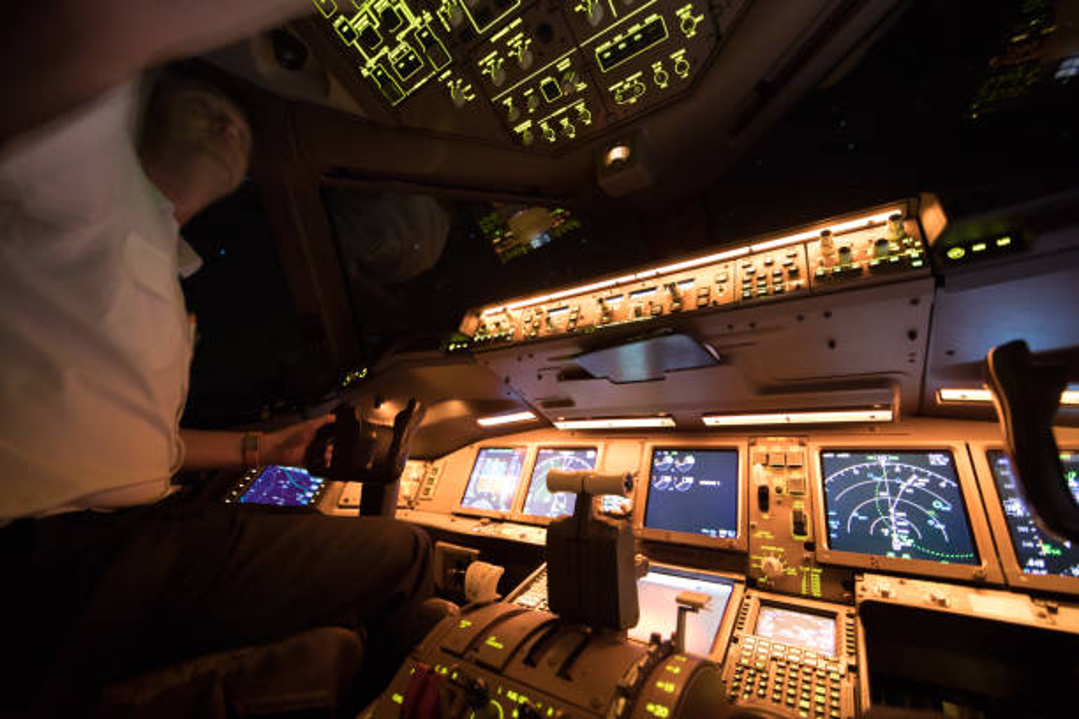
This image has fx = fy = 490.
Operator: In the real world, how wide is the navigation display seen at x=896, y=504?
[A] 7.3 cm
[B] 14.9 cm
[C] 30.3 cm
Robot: B
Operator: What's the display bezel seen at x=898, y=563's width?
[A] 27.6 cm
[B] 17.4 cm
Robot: B
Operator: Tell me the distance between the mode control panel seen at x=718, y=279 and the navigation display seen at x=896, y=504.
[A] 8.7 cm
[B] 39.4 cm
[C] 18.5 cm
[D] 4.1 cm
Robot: B
